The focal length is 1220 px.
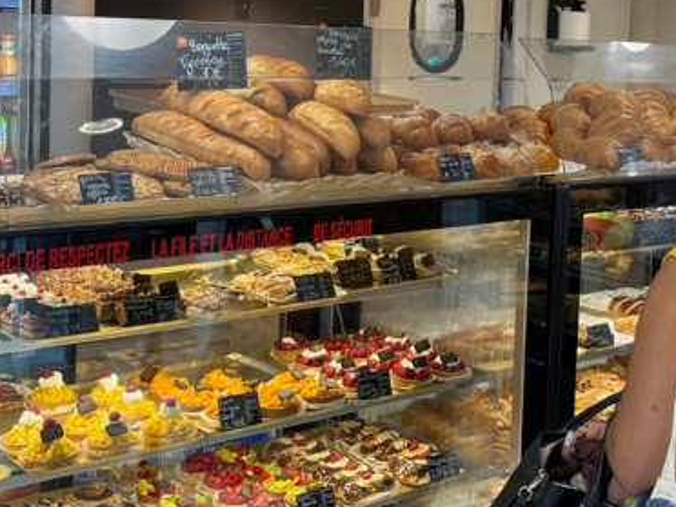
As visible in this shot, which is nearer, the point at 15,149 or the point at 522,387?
the point at 15,149

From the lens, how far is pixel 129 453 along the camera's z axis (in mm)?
2552

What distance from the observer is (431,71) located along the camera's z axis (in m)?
2.75

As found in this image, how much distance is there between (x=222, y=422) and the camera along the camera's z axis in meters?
2.65

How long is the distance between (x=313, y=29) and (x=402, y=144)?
33 centimetres

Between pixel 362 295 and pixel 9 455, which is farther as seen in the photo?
pixel 362 295

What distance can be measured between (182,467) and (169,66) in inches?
38.1

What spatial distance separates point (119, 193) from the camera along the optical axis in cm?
224

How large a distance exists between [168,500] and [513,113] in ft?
3.89

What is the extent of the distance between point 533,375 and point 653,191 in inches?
21.5

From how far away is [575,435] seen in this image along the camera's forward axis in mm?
1848

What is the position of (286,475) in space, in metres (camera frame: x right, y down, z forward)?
(-0.12, 0.52, 2.89)

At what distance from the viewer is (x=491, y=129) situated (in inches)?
111

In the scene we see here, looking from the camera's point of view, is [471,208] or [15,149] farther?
[471,208]

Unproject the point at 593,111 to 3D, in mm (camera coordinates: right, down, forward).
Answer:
(675, -376, 3178)

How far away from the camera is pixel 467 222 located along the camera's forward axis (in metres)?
2.65

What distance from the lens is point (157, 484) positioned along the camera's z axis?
2.78 metres

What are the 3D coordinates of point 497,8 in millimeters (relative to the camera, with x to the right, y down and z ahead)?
(1101, -1699, 8384)

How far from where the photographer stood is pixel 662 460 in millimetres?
1552

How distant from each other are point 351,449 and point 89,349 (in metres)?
0.74

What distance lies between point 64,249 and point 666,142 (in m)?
1.70
